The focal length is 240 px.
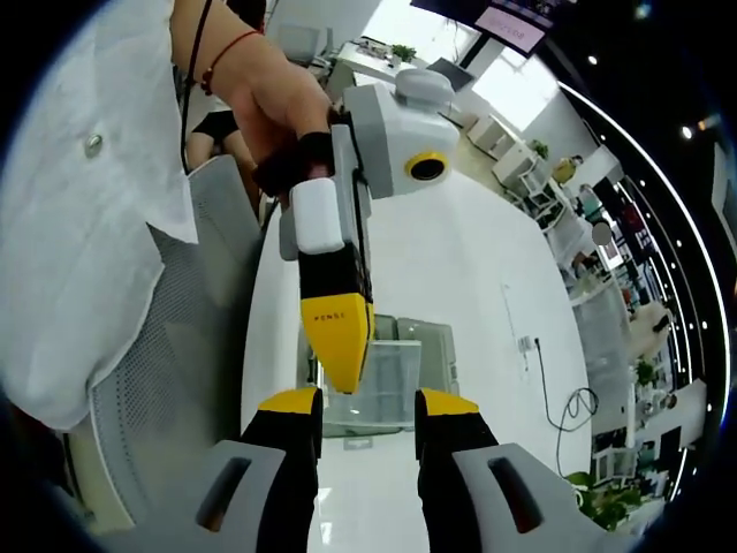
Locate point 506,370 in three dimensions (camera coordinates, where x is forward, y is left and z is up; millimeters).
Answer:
(456, -304, -199)

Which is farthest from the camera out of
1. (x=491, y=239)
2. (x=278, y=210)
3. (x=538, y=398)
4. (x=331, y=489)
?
(x=491, y=239)

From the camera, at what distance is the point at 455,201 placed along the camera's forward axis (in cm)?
69.1

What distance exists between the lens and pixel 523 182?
2.92m

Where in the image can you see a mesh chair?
(174, 369)

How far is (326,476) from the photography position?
0.24 metres

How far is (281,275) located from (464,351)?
0.35 m

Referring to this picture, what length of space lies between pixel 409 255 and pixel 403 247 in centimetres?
2.1

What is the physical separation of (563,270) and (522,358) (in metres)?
1.76

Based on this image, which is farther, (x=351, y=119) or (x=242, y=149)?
(x=242, y=149)

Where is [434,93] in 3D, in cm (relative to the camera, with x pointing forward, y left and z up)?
(10.8, -3.8, 11.0)

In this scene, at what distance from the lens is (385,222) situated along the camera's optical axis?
497 mm

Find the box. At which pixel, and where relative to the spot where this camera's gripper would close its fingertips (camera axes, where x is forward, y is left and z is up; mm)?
(437, 358), offset (242, -104, -63)

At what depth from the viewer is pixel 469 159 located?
3258 mm

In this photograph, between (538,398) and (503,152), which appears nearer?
(538,398)

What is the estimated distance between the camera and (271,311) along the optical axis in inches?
12.37

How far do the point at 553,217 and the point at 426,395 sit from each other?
13.014 ft

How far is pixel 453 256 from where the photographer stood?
54.7cm

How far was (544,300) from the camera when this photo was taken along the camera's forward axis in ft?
2.28
